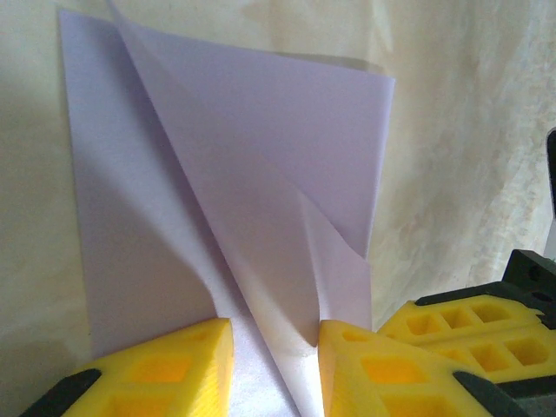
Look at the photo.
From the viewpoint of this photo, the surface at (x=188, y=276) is 8 cm away.
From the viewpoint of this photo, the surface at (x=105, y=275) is 7 cm away.
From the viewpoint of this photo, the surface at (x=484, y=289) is 13 cm away.
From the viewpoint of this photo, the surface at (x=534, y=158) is 30 cm away.
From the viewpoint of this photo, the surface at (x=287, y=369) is 12 cm away.
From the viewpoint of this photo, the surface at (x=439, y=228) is 18 cm away.
